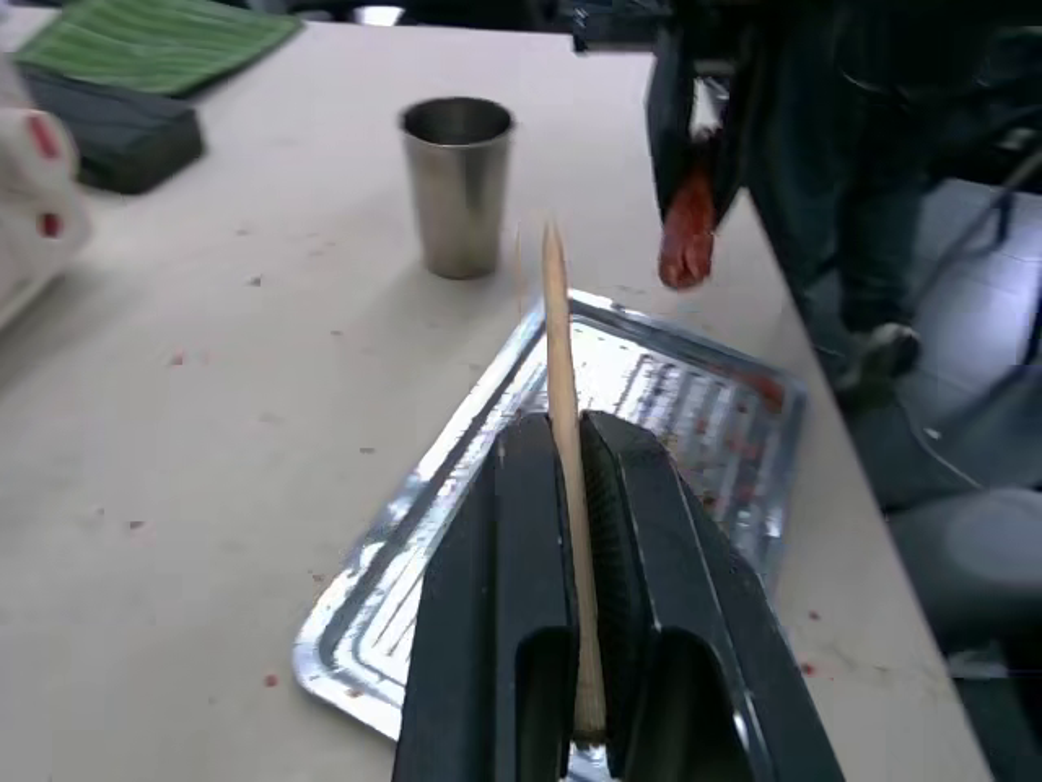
**Grasp planning: width of the silver cup at (458, 188)? I need it in centimetres. Just the number.**
4.9

**At what distance from the camera does the skewer at (560, 359) appear? I need it in centimetres. Just the number.**
11.4

**closer one? the silver cup at (458, 188) / the sausage at (687, 228)**
sausage

**How long is the silver cup at (458, 188) in reality? I need it in centimetres. Just the number.**
9.5

**distance from the sausage at (687, 228) to the tray at (741, 474)? I need it in centimetres. Just the number.**
9.6

